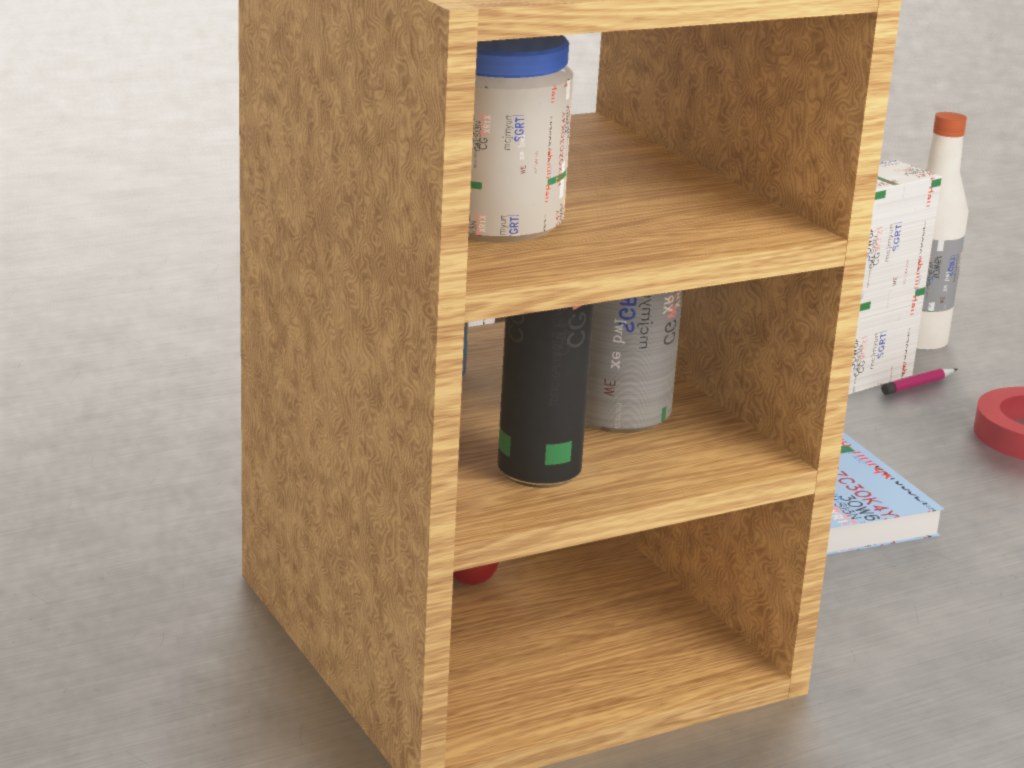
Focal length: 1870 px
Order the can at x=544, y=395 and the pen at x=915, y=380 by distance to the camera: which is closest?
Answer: can
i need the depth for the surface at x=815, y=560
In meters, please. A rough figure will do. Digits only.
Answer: 1.2
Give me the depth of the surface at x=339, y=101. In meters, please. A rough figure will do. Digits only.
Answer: 1.1
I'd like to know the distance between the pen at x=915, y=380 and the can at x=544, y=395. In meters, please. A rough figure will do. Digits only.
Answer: 0.7
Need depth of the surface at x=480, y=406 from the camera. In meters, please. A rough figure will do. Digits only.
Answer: 1.3
